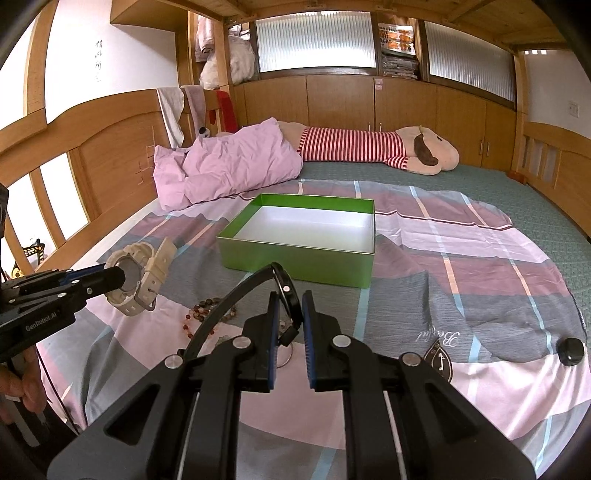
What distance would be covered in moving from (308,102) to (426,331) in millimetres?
1257

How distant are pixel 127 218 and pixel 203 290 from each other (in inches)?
19.42

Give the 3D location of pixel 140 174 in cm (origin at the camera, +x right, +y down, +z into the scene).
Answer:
(-54.2, -23.4, 65.5)

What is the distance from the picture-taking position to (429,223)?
512mm

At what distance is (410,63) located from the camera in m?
1.00

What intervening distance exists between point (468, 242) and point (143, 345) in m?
0.69

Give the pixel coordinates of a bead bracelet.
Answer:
(204, 311)

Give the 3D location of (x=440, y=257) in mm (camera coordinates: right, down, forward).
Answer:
(308, 35, 399)

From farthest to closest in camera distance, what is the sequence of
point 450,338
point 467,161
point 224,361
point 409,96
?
point 467,161 > point 409,96 > point 450,338 > point 224,361

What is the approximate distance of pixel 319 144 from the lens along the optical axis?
101.6 cm

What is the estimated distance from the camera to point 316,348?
0.07 meters

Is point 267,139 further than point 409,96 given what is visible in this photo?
No

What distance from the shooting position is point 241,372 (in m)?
0.06

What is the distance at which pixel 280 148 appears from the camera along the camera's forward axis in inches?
30.99

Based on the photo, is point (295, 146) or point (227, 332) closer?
point (227, 332)

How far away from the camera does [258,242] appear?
0.37 metres

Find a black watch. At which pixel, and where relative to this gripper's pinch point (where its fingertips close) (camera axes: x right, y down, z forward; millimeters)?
(284,292), offset (-5, -10, -16)

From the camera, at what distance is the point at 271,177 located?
77.1 centimetres

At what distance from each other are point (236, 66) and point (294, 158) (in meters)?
0.83
